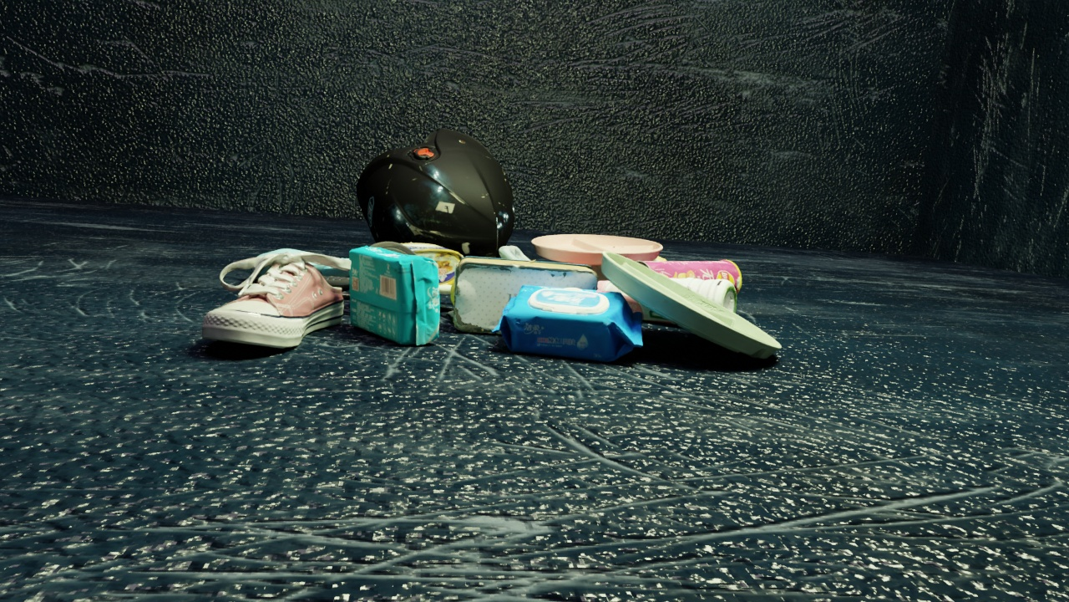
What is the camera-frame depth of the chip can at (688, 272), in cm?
128.0
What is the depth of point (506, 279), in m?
0.88
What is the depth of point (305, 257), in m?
1.14
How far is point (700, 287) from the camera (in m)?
1.03
